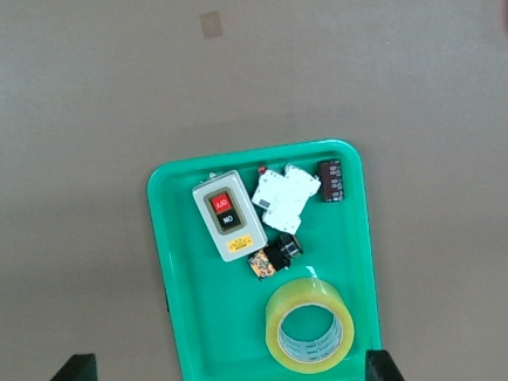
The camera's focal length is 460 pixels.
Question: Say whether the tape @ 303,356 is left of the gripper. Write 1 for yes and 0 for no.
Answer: 0

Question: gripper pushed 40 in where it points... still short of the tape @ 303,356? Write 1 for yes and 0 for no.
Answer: 0

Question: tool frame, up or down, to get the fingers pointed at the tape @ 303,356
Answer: down

